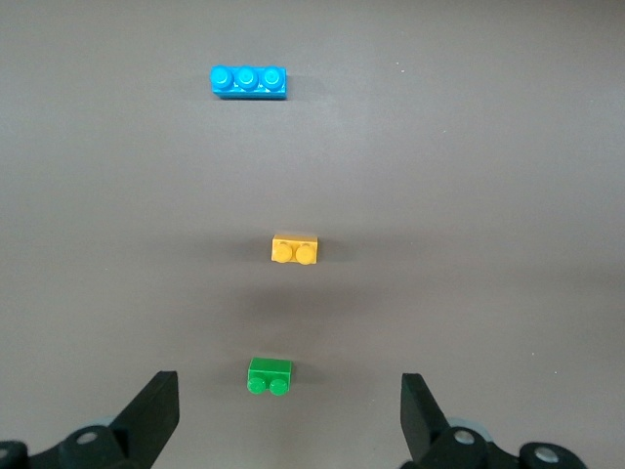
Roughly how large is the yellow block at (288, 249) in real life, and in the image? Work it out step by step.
Actual size ≈ 6.0 cm
Endpoints: (273, 248), (316, 251)
Size in pixels = √((316 − 273)² + (251 − 248)²) = 43 px
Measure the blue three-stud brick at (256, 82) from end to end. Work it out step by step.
Actual size ≈ 9.4 cm
Endpoints: (211, 81), (286, 83)
Size in pixels = √((286 − 211)² + (83 − 81)²) = 75 px
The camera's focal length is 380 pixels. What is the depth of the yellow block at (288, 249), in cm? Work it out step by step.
Depth = focal length × actual size / size in pixels = 380 × 6.0 / 43 = 53.0 cm
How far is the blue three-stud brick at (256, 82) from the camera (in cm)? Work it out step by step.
Depth = focal length × actual size / size in pixels = 380 × 9.4 / 75 = 47.6 cm
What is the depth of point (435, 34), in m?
0.508
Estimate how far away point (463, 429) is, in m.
0.109
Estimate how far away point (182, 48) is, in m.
0.504
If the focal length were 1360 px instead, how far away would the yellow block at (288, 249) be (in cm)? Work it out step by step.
Depth = focal length × actual size / size in pixels = 1360 × 6.0 / 43 = 189.8 cm
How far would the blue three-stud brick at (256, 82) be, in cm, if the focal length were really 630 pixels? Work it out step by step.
Depth = focal length × actual size / size in pixels = 630 × 9.4 / 75 = 79.0 cm
